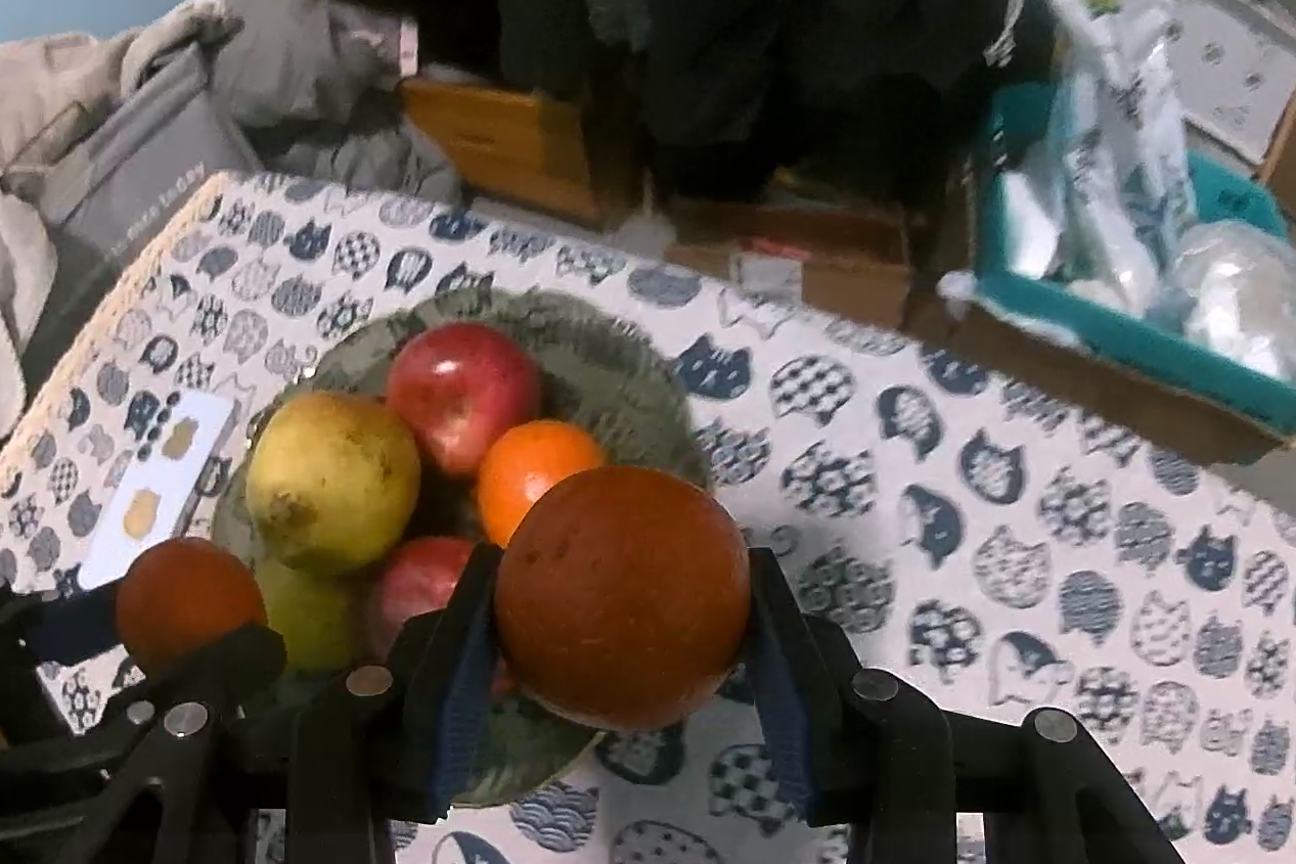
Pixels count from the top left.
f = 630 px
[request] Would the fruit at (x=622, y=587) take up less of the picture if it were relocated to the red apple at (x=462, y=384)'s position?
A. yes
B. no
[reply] A
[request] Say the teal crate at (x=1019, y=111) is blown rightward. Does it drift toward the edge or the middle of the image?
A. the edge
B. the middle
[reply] A
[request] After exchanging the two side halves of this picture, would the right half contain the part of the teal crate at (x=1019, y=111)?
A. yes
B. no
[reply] B
